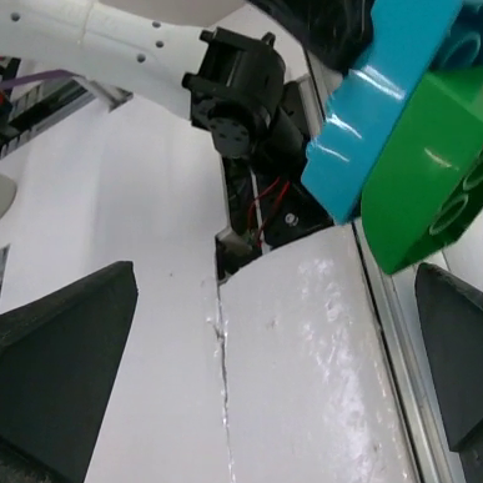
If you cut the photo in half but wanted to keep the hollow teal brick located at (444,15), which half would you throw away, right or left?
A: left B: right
A
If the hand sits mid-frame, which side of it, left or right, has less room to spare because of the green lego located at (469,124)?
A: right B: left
A
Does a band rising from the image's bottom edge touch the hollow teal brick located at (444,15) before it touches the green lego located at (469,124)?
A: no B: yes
A
